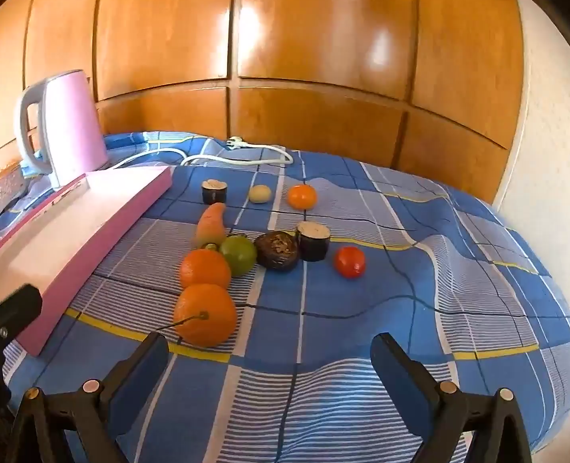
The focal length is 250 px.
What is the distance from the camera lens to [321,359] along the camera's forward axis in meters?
0.140

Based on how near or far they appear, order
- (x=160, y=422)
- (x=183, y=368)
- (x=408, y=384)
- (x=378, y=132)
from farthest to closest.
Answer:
1. (x=378, y=132)
2. (x=183, y=368)
3. (x=160, y=422)
4. (x=408, y=384)

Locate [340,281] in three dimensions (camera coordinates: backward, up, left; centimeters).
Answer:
(-20.9, -4.3, -4.9)

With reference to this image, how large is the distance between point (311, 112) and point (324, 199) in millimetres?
258

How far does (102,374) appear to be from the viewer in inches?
4.10

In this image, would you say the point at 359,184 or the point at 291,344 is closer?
the point at 291,344

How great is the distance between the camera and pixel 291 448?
0.290 ft

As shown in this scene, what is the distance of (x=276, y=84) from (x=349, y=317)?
48.3 centimetres

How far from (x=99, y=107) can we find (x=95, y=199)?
39.0 cm

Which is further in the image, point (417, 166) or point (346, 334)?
point (417, 166)

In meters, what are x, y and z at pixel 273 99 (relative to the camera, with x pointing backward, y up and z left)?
(-0.478, 0.288, 0.020)

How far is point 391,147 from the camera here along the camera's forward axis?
51.9 cm

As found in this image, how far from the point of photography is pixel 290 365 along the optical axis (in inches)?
5.32

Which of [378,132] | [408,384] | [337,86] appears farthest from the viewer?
[378,132]

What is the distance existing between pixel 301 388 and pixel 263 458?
0.156ft

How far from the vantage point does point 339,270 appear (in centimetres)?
21.3

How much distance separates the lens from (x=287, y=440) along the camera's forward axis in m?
0.092

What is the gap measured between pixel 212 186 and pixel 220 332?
0.695 feet

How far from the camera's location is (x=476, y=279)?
0.233 metres

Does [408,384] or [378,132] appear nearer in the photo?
[408,384]

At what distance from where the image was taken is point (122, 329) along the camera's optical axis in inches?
5.35

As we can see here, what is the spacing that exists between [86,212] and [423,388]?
38.9 centimetres

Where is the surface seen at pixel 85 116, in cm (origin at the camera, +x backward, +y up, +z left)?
(-31.3, 23.7, 36.8)
